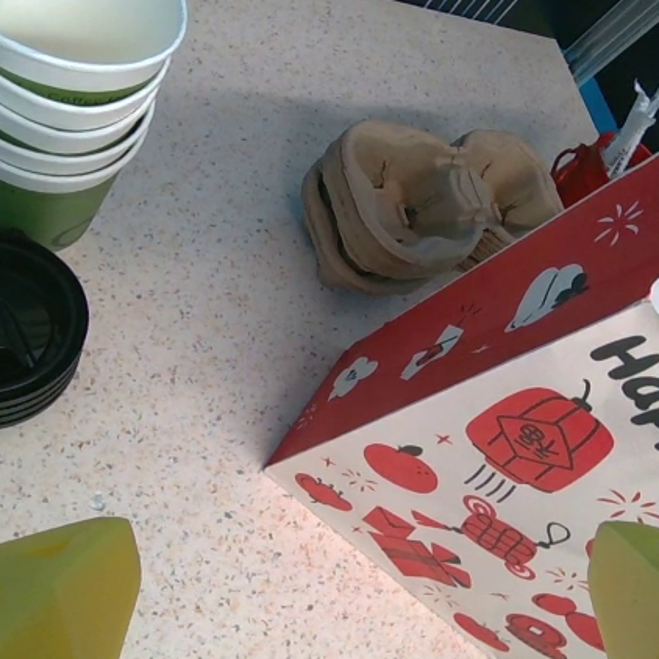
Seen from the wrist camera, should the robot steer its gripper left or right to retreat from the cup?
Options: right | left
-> right
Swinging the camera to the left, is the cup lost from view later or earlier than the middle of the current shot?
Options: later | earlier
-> later
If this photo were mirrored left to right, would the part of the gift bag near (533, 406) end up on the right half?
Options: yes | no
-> no
